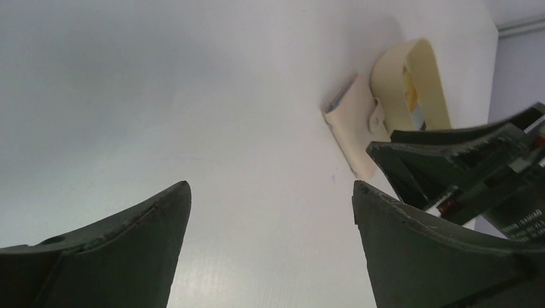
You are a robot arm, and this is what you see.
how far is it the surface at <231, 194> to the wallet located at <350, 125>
6.1in.
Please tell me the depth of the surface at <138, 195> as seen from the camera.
7.0in.
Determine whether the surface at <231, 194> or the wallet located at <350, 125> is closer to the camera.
The surface at <231, 194>.
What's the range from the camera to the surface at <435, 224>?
3.5in.
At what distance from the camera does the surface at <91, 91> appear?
6.2in.
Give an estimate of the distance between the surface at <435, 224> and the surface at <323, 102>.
8.3in.
